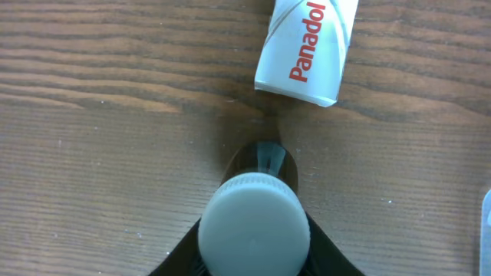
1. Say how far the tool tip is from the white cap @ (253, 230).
0.036m
